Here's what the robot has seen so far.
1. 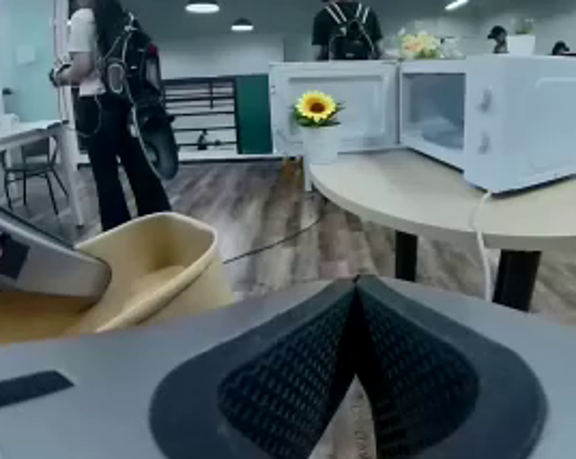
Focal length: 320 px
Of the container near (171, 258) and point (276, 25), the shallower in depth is the container near (171, 258).
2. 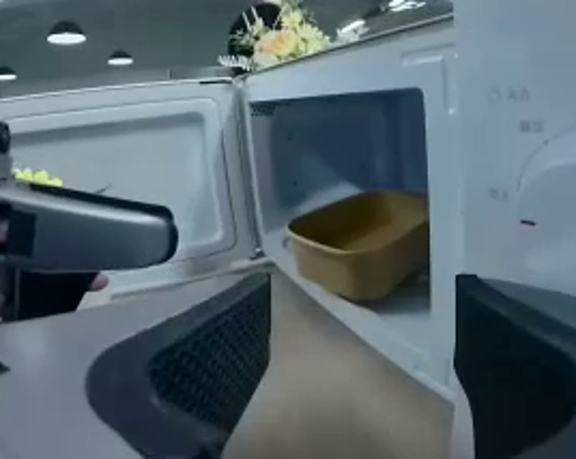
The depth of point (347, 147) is 0.5m.
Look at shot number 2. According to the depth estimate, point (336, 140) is 0.5m from the camera.
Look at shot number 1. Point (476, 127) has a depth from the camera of 0.5m.
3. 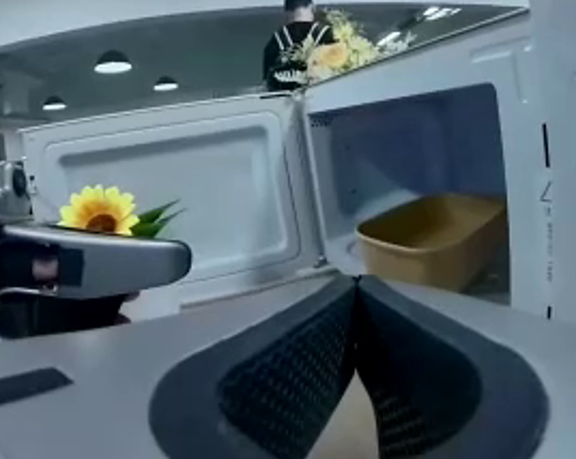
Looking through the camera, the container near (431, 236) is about 0.4m away.
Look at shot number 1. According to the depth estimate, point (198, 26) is 3.7m from the camera.
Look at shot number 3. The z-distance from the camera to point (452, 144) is 0.5m.
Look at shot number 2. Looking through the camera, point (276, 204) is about 0.4m away.
